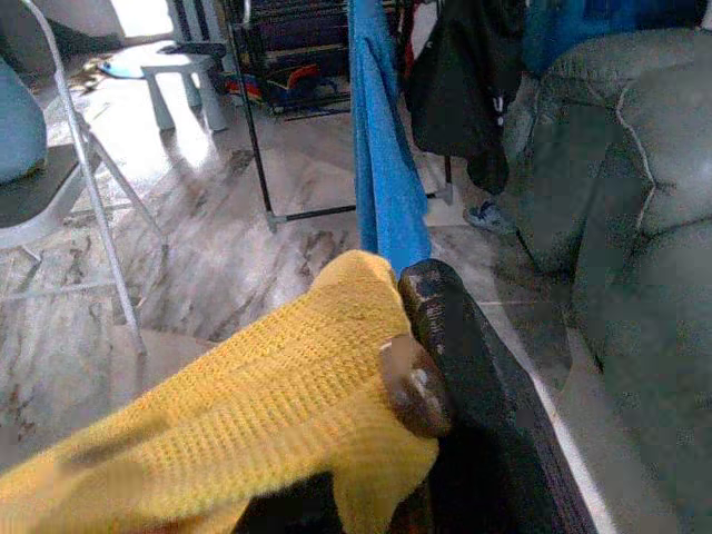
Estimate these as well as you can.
Question: Compute the depth of the spot at column 446, row 285 in camera coordinates. Give it in inches.
Answer: 3.0in.

Question: please estimate depth for the spot at column 364, row 65
Give it in inches.
Answer: 27.9in.

Question: which one is more distant the spot at column 53, row 416 or the spot at column 260, row 278
Answer: The spot at column 260, row 278.

Question: What's the z-distance of the spot at column 562, row 20 from the camera? Give it in inches.
Answer: 34.8in.

